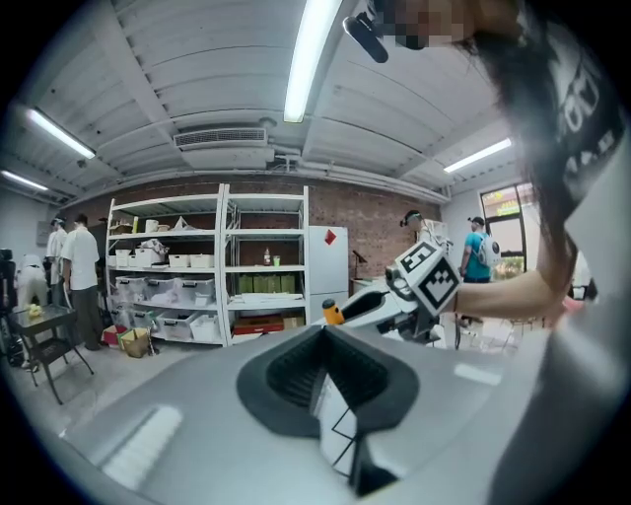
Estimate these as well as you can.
Of the surface at (352, 229) and the surface at (267, 295), the one in front from the camera's view is the surface at (267, 295).
Comparing how far the surface at (210, 145) and the surface at (320, 191) are from the camera, the farther is the surface at (320, 191).
The surface at (397, 243) appears at a camera distance of 2.92 m.
The straight-line distance between the surface at (352, 229) and the surface at (320, 191) is 0.88 m.
Between the surface at (269, 149) and the surface at (221, 285), the one more in the foreground is the surface at (221, 285).
The vector from the surface at (397, 243) to the surface at (221, 285) has a length of 3.17 m.
